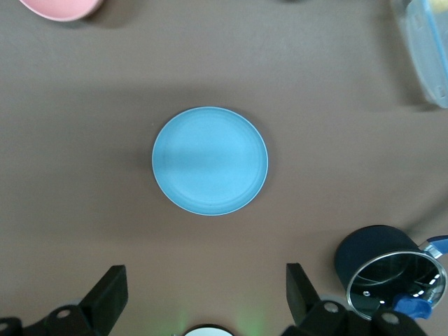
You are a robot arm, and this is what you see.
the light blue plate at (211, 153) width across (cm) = 20
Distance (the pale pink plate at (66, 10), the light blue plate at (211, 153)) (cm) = 30
